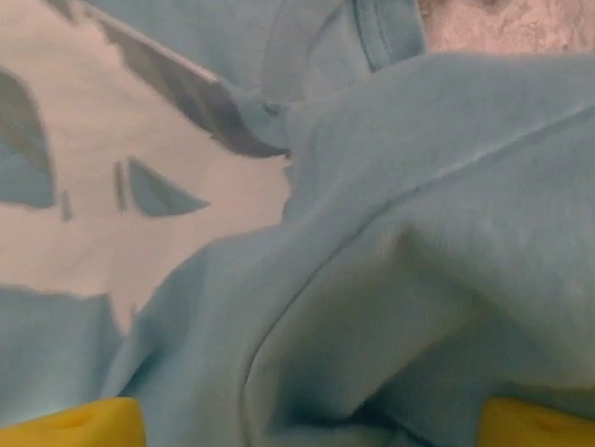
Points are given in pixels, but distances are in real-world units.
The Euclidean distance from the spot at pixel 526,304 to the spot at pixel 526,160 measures 1.8 cm.
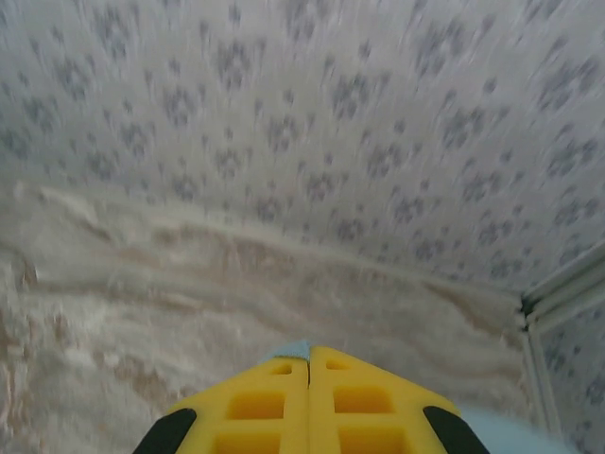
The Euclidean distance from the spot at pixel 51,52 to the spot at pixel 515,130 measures 46.8 cm.
